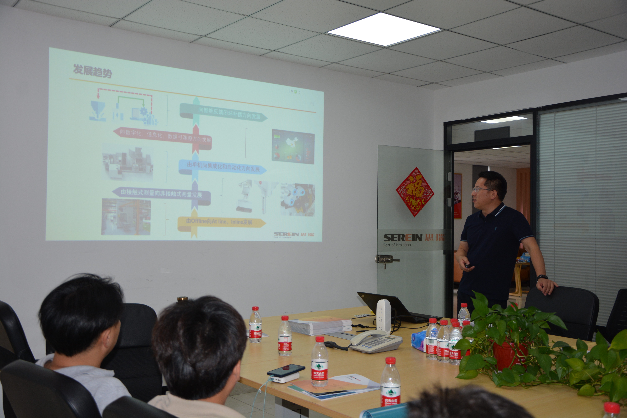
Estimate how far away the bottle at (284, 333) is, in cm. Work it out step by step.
Endpoints: (284, 315), (284, 356)
Physical size ~ 18.4 cm
Size in the image = 356 - 315 = 41 px
Focal length ~ 640 px
Distance from the camera = focal length * physical size / size in the image = 640 * 18.4 / 41 = 287.2 cm
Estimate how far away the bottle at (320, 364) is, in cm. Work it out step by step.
Endpoints: (320, 335), (319, 387)
Physical size ~ 19.0 cm
Size in the image = sqrt((320 - 319)**2 + (387 - 335)**2) = 52 px
Distance from the camera = focal length * physical size / size in the image = 640 * 19.0 / 52 = 233.8 cm
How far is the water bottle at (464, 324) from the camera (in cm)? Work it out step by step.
Endpoints: (466, 320), (469, 355)
Physical size ~ 15.4 cm
Size in the image = sqrt((469 - 466)**2 + (355 - 320)**2) = 35 px
Distance from the camera = focal length * physical size / size in the image = 640 * 15.4 / 35 = 281.6 cm
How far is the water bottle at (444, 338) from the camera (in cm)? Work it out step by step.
Endpoints: (443, 319), (442, 362)
Physical size ~ 19.1 cm
Size in the image = sqrt((443 - 442)**2 + (362 - 319)**2) = 43 px
Distance from the camera = focal length * physical size / size in the image = 640 * 19.1 / 43 = 284.3 cm
